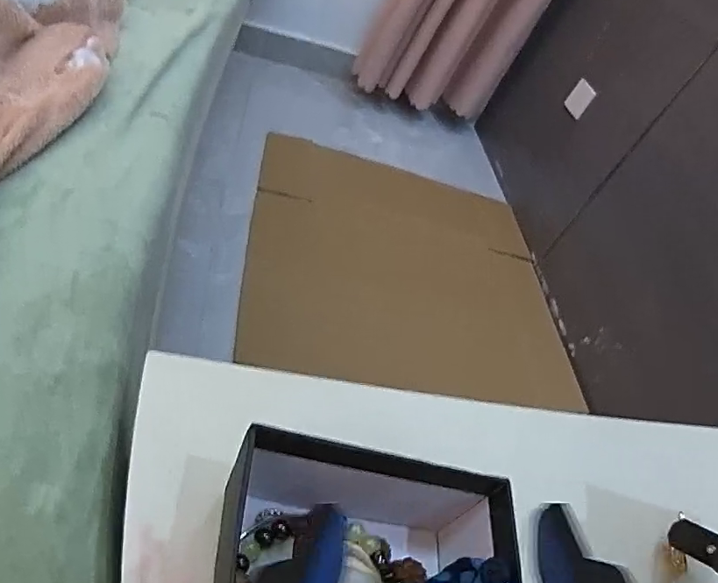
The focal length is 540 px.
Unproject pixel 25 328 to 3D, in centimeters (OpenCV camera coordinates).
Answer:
(-16.3, 1.1, 22.8)

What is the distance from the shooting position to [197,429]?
8.87 inches

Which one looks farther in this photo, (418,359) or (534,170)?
(534,170)

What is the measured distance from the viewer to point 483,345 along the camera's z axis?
1.003m

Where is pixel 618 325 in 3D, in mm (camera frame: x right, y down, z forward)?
(498, 56, 957)

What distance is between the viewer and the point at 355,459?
18.5 cm

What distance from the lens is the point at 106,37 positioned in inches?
16.81

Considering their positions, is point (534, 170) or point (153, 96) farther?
point (534, 170)

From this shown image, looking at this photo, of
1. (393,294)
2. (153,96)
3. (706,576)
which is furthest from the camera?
(393,294)

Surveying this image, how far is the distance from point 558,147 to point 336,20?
753 millimetres

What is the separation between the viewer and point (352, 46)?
154.0cm

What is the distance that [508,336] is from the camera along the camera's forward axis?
1.052 meters

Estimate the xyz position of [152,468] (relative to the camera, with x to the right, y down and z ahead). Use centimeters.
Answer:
(-8.8, 6.9, 20.4)

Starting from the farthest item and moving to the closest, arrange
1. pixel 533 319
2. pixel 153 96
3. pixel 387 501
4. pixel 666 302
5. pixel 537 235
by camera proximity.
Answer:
pixel 537 235 → pixel 533 319 → pixel 666 302 → pixel 153 96 → pixel 387 501

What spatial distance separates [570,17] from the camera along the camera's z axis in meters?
1.312

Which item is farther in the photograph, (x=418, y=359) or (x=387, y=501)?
(x=418, y=359)

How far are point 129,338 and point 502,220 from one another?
1.212 m

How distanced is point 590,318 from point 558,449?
82.3 centimetres

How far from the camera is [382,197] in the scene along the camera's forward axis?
1.222 m

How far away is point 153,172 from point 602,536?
0.371 m

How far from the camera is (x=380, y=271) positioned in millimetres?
1047

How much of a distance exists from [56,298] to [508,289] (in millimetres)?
1028

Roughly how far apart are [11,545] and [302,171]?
1.083 m
